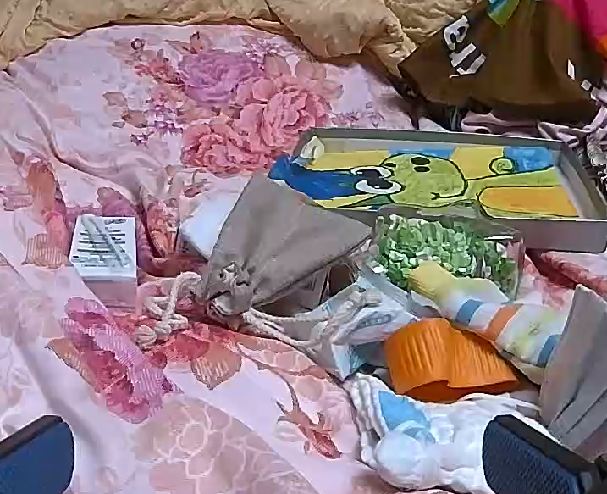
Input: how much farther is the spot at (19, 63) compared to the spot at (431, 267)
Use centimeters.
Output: 39.8 centimetres
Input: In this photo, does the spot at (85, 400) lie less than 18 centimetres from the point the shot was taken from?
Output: no
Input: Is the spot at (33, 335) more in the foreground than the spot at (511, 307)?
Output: yes
